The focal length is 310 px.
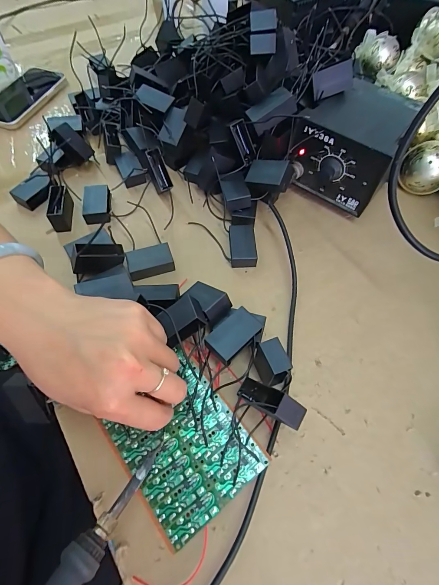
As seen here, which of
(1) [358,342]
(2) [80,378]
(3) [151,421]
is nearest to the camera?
(2) [80,378]

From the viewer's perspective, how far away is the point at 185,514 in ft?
0.747

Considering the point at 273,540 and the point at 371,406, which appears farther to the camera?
the point at 371,406

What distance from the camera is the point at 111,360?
0.593 feet

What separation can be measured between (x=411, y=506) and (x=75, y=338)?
0.283m

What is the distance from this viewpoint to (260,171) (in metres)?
0.348

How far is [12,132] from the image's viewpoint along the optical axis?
45.2cm

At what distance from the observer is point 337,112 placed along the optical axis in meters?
0.345

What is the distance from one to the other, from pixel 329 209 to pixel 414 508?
1.041ft

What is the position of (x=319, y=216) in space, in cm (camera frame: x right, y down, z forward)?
(12.7, -9.6, 39.0)

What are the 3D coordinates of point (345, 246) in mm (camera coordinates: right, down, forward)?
(150, -55, 366)

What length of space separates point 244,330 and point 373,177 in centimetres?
22.1

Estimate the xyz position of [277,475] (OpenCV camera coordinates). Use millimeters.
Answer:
(47, 149, 250)

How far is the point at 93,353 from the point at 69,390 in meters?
0.027

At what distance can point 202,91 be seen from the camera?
37.9 centimetres

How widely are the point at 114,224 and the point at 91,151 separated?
0.131 m

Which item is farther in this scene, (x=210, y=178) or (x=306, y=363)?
(x=210, y=178)

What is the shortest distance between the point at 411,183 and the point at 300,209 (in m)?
0.143

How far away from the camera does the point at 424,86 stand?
45.1cm

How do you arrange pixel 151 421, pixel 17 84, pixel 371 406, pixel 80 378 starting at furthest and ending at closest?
pixel 17 84, pixel 371 406, pixel 151 421, pixel 80 378

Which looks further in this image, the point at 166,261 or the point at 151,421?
the point at 166,261

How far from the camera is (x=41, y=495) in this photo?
33.6cm

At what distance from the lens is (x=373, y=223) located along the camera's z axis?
15.14 inches
